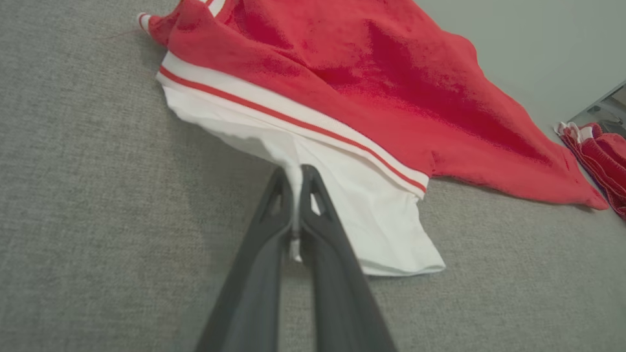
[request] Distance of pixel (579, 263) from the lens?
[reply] approximately 267mm
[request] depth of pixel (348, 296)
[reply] approximately 65mm
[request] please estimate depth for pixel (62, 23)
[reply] approximately 141mm
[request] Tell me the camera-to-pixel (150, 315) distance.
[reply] approximately 104mm
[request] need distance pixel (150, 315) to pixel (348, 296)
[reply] approximately 77mm
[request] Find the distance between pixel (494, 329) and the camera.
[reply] approximately 182mm
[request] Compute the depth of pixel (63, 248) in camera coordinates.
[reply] approximately 99mm
